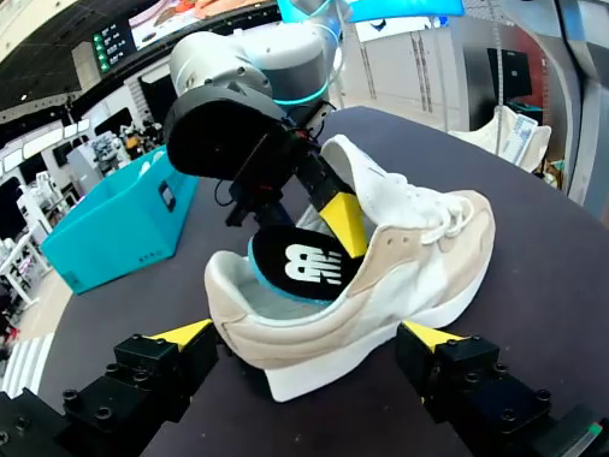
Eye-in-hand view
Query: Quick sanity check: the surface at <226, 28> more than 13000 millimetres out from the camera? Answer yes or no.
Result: no
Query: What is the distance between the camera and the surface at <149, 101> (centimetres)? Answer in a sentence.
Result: The surface at <149, 101> has a depth from the camera of 558.4 centimetres.
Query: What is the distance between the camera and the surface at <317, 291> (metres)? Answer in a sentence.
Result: The distance from the camera to the surface at <317, 291> is 0.145 metres.
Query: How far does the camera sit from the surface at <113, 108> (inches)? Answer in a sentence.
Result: The distance between the lens and the surface at <113, 108> is 211.4 inches.
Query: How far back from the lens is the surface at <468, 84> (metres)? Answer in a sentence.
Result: The surface at <468, 84> sits 1.343 metres from the camera.
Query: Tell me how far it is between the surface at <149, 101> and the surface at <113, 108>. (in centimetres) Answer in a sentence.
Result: The distance separating the surface at <149, 101> and the surface at <113, 108> is roughly 132.5 centimetres.
